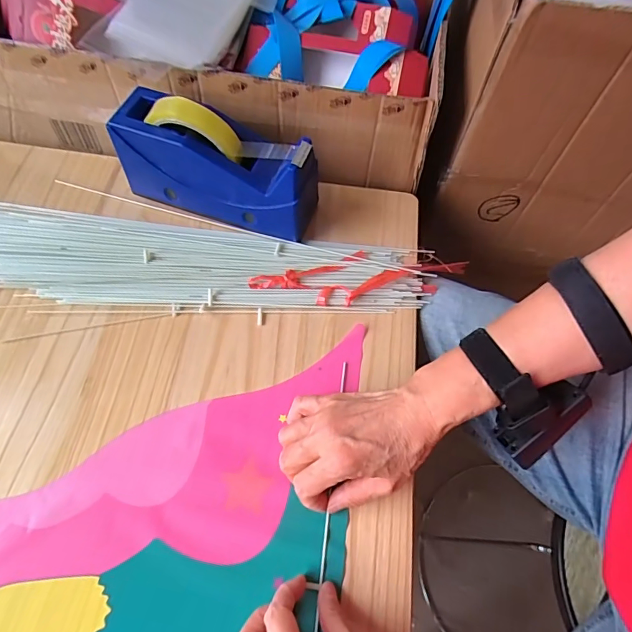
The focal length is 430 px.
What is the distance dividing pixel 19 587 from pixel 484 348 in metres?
0.386

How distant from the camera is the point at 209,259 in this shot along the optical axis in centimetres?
45.6

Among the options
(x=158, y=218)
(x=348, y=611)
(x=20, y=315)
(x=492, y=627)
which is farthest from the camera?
(x=492, y=627)

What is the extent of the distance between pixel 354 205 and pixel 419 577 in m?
0.683

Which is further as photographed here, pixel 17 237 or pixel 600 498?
pixel 17 237

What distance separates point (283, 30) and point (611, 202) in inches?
17.34

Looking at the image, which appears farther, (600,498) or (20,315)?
(20,315)

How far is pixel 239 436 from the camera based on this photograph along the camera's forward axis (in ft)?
1.243

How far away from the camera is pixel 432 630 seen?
0.785 m

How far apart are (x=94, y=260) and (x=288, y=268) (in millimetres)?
202

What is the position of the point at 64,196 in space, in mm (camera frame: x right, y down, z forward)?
(-292, -139, 503)

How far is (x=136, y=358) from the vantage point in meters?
0.412

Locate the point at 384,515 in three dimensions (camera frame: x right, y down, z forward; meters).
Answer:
(0.056, 0.164, 0.355)

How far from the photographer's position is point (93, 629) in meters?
0.314

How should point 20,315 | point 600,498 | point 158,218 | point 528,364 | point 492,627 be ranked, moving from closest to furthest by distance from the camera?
point 528,364 → point 600,498 → point 20,315 → point 158,218 → point 492,627

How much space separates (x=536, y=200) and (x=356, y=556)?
46.3 centimetres

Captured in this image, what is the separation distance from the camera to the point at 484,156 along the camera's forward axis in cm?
49.8

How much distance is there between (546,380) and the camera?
297 millimetres

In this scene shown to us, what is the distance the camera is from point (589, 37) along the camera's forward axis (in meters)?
0.377

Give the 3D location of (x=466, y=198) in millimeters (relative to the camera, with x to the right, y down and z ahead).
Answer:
(193, -151, 556)

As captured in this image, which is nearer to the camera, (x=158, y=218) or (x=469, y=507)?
(x=158, y=218)

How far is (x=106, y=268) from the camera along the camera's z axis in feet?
1.464

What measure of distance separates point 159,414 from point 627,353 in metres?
0.363
